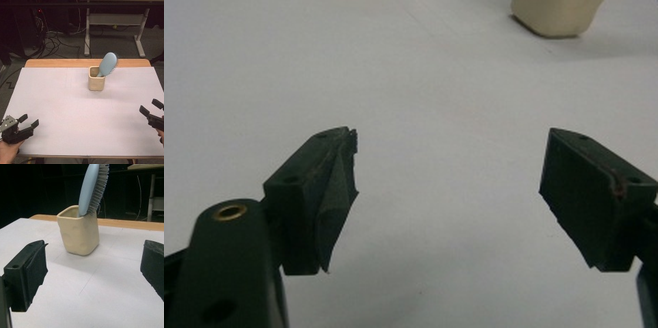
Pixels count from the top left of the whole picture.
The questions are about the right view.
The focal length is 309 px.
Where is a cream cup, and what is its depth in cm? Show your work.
Position in the image: (557, 17)
Endpoints: (514, 18), (593, 18)
Size in the image = 593 - 514 = 79 px
Real size: about 8.8 cm
Distance from the camera = focal length * real size / size in the image = 309 * 8.8 / 79 = 34.4 cm
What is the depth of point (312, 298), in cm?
11.9
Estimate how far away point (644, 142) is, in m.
0.238
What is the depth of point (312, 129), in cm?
18.5
